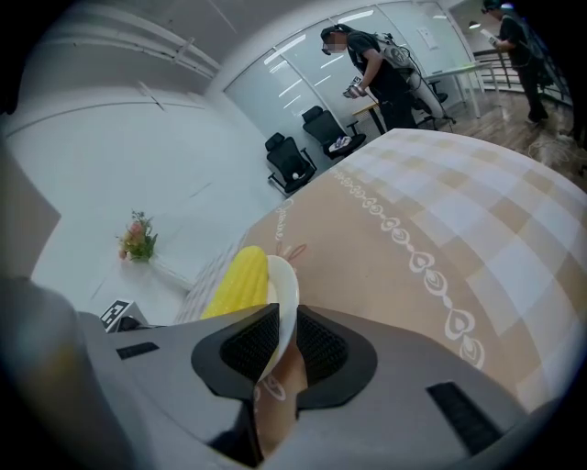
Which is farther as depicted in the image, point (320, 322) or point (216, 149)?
point (216, 149)

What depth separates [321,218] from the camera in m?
0.21

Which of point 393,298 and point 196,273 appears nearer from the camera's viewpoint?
point 393,298

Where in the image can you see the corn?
(236,281)

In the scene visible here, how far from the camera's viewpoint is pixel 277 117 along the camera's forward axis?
1819mm

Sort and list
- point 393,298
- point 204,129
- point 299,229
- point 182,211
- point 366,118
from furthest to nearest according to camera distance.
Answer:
1. point 366,118
2. point 204,129
3. point 182,211
4. point 299,229
5. point 393,298

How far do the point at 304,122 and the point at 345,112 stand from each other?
68.0 cm

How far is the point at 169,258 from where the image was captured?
1.619ft

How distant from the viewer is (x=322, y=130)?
5.739 ft

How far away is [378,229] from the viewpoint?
12.3 cm

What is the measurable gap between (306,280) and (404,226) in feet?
0.36

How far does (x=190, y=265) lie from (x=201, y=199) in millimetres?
462

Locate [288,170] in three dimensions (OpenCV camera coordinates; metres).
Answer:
(-0.048, -1.043, 2.079)

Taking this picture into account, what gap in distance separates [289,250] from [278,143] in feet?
7.56

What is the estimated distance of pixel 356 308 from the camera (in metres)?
0.09

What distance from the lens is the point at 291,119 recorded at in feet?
5.99

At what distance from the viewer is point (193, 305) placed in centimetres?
34.7

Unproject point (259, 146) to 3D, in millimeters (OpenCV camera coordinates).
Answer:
(-549, -1517, 2078)
